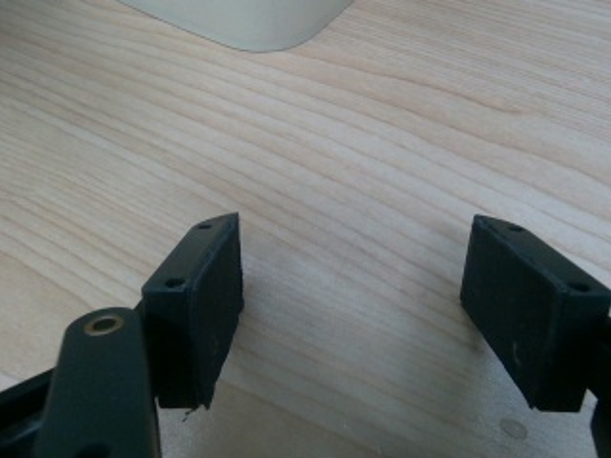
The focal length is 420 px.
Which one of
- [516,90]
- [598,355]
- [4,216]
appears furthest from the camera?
[516,90]

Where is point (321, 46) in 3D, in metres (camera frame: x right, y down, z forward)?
(0.006, -0.070, 0.158)

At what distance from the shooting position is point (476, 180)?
0.126 m

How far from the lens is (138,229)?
121mm

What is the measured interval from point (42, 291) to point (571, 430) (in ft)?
0.442

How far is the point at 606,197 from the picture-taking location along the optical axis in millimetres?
122

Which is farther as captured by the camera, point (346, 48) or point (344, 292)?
point (346, 48)

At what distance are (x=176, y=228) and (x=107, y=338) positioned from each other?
62mm

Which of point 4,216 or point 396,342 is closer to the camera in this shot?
point 396,342

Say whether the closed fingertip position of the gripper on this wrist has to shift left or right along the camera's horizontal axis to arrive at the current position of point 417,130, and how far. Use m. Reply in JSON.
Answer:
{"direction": "right", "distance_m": 0.026}

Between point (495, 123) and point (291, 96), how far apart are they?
70 millimetres

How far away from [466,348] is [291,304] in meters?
0.045

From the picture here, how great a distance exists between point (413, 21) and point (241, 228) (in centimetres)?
11.3

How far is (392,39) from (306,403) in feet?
0.444

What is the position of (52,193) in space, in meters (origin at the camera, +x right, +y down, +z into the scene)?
(-0.078, -0.011, 0.128)

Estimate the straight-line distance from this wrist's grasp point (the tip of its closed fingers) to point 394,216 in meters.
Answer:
0.020

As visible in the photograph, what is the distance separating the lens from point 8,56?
0.160m

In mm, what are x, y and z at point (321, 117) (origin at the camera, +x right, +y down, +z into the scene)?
(6, -38, 140)

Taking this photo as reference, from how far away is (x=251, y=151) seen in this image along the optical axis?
0.133 metres

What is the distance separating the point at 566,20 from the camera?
16.3cm

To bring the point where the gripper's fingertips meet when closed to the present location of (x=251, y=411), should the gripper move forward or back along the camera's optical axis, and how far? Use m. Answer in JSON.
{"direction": "back", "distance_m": 0.017}

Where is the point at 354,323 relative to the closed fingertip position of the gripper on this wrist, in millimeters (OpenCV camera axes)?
(2, 17, -7)

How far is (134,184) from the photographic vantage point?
12.9 centimetres

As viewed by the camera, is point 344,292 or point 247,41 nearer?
point 344,292

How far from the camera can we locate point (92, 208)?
0.409 feet

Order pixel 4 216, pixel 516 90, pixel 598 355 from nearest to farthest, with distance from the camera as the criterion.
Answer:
1. pixel 598 355
2. pixel 4 216
3. pixel 516 90

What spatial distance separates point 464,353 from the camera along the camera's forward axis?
100mm
